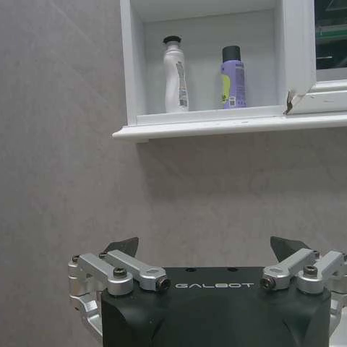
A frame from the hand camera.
The depth gap between the purple bottle @ [233, 76] and the farther surface at [109, 147] is nine centimetres.
The actual distance between the surface at [159, 226] and the surface at [109, 147] is close to sixteen centimetres.
Of the surface at [76, 181] and the white bottle @ [176, 76], the camera is closer to the white bottle @ [176, 76].
The range from the camera to the surface at [52, 146] is fifty centimetres.
In this image, the depth of the surface at [159, 226] is roughly forty-eight centimetres.
From the camera's viewpoint, the farther of the surface at [41, 316] and the surface at [201, 103] is the surface at [41, 316].
